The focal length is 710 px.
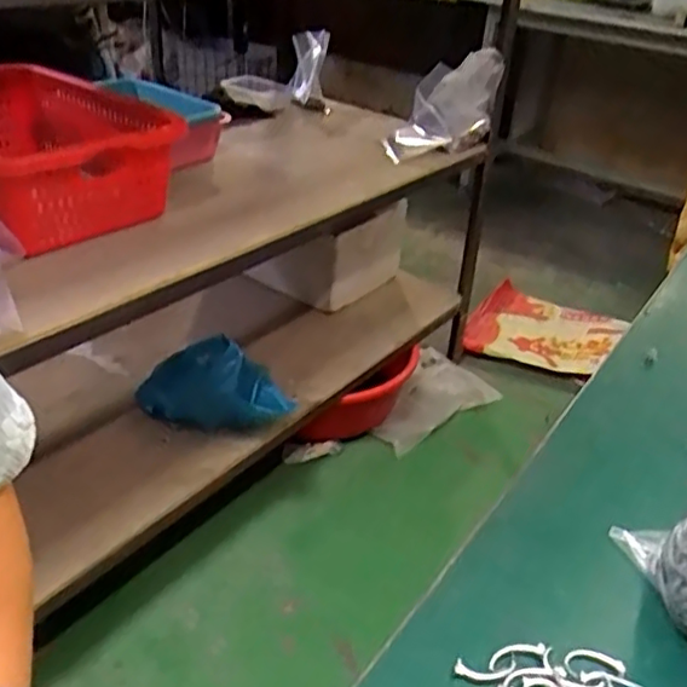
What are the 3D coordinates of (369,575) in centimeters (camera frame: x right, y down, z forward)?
(4.8, 43.0, 132.6)

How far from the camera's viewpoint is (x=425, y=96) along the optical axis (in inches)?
59.00

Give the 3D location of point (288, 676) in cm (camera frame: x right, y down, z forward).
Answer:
(-8.6, 52.3, 112.2)

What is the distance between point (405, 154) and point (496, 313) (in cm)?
67.2

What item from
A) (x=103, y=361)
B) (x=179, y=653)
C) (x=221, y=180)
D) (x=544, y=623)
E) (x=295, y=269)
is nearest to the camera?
(x=544, y=623)

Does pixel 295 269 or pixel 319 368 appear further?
pixel 295 269

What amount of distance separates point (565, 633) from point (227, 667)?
868 mm

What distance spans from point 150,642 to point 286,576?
0.279 metres

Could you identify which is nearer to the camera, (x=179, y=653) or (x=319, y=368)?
(x=179, y=653)

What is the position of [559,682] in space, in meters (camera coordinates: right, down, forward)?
(0.104, 0.163, 0.343)

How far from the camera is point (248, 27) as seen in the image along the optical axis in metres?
2.238

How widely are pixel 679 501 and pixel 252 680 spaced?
843 mm

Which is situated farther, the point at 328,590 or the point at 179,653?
the point at 328,590

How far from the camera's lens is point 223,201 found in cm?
118.5

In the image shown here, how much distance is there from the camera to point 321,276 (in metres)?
1.575

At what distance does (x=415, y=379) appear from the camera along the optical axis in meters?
1.741

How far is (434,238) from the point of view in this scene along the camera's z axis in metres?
2.316

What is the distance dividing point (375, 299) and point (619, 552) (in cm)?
116.7

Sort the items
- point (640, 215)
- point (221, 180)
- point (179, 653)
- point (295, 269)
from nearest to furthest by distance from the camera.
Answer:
point (179, 653)
point (221, 180)
point (295, 269)
point (640, 215)

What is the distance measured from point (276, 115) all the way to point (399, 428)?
2.369ft

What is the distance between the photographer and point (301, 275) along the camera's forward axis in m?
1.615

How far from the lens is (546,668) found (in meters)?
0.349

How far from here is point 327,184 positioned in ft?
4.142
